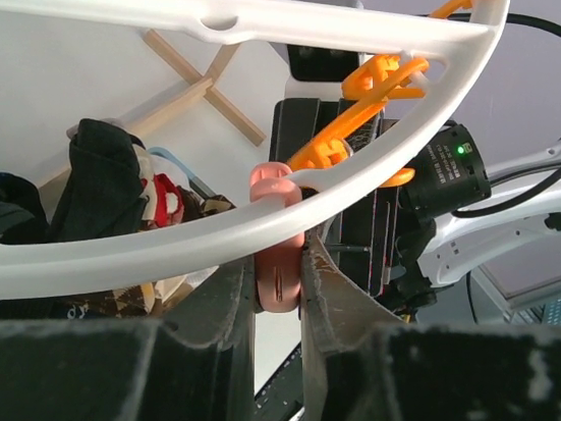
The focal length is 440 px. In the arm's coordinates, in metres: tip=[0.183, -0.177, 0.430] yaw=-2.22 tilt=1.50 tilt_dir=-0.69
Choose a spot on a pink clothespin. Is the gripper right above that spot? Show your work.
Pink clothespin: at (275, 260)
Spot straight below the gripper: (280, 240)
Gap right in the image: about -0.014 m
Gap up in the image: about -0.019 m
Image right, in the arm's axes = (cos(yaw), sin(yaw)) = (cos(-2.22), sin(-2.22)) = (-0.605, -0.797)
Image up, in the arm's axes = (-sin(yaw), cos(yaw)) = (0.797, -0.605)
Move = gap right * image right + gap up * image up = -0.014 * (-0.605, -0.797) + (-0.019) * (0.797, -0.605) = (-0.007, 0.023) m
Goal = tip + move = (0.183, -0.177) + (-0.007, 0.023) = (0.176, -0.154) m
Distance to move = sqrt((-0.007)^2 + 0.023^2) = 0.024 m
Lined up (within 0.02 m)? 0.024 >= 0.02, so no
